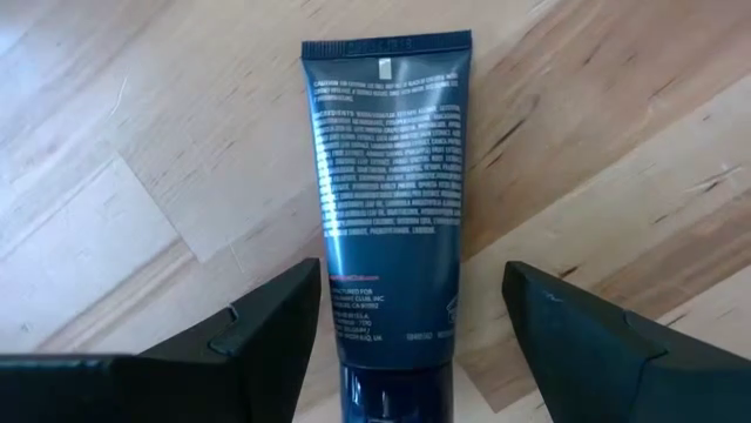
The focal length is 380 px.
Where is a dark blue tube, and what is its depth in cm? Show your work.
Position in the image: (387, 176)
Edges: (322, 226), (461, 226)
Size in pixels = 461 - 322 = 139 px
Real size ≈ 3.4 cm
Depth = focal length × real size / size in pixels = 380 × 3.4 / 139 = 9.3 cm
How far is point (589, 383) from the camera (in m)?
0.07
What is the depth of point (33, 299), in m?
0.12
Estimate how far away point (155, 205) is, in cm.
10.9
